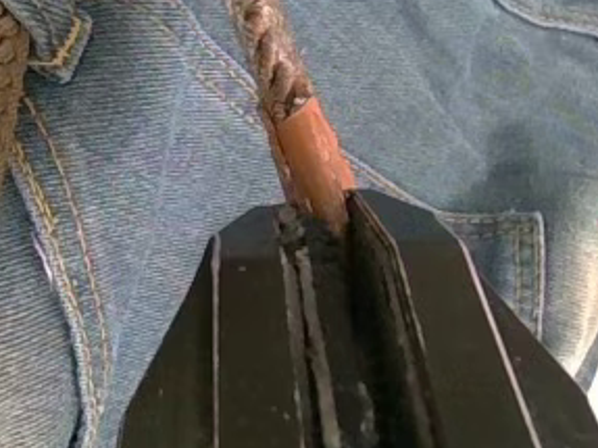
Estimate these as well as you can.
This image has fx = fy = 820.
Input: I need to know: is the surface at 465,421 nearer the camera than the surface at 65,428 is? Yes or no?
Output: Yes
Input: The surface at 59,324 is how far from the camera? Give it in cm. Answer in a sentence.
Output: From the viewpoint of this photo, the surface at 59,324 is 16.7 centimetres away.
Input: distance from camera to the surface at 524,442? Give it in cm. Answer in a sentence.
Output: The distance from the camera to the surface at 524,442 is 6.2 centimetres.
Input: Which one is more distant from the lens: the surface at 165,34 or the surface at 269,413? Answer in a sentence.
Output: Of the surface at 165,34 and the surface at 269,413, the camera is farther from the surface at 165,34.
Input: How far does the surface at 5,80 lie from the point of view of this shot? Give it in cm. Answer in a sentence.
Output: The surface at 5,80 is at a depth of 12.7 centimetres.
